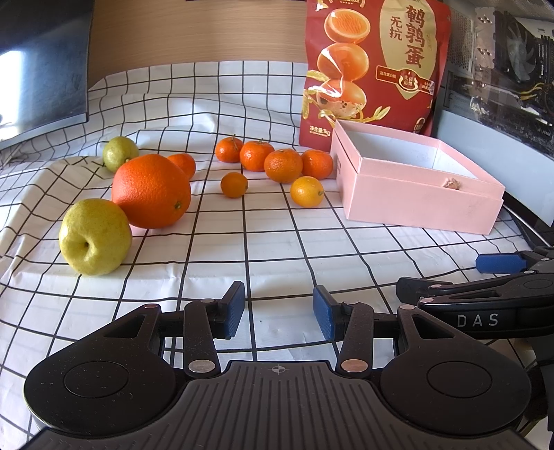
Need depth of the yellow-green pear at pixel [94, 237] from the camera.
14.5 centimeters from the camera.
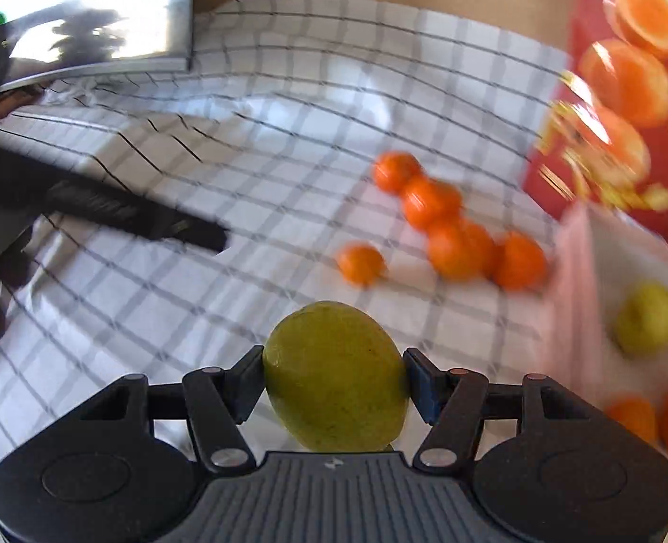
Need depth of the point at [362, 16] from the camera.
33.7 centimeters from the camera.
